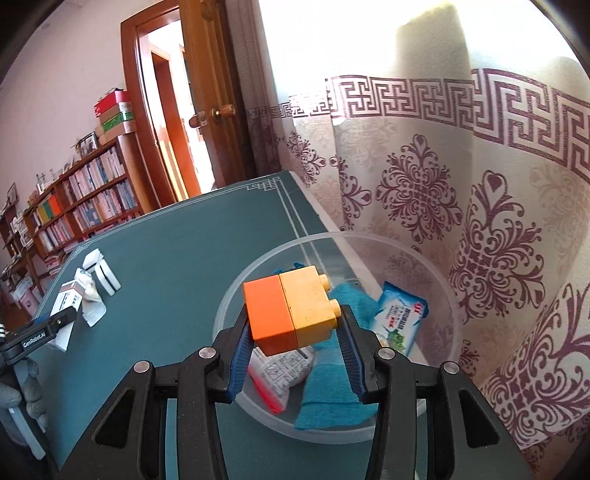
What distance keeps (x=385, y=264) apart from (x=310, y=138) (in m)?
0.29

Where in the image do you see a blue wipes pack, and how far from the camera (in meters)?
(400, 318), 0.181 meters

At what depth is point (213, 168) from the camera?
75.5 cm

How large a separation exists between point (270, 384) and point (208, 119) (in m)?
0.81

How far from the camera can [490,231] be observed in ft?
0.39

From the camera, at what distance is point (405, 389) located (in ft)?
0.18

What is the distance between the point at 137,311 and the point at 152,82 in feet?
5.76

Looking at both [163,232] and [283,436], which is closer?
[283,436]

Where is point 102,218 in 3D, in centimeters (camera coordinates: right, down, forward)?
(-147.9, -24.5, 125.7)

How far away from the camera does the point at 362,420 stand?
0.366ft

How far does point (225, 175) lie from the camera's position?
79.8cm

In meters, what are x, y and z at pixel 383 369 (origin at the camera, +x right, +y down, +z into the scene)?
(0.032, 0.043, 0.070)

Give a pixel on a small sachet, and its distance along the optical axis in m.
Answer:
(284, 373), 0.156 m

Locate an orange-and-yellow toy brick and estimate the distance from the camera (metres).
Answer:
[291, 312], 0.100 metres

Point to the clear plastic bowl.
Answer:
[422,261]

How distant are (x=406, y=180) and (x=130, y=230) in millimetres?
638

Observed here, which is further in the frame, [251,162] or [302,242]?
[251,162]

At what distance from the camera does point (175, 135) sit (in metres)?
2.05

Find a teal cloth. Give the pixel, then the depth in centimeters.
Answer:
(332, 399), 11.6 centimeters

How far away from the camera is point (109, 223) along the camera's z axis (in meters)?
1.27

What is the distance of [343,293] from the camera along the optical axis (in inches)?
6.22

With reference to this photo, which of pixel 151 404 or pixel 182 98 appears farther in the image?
pixel 182 98
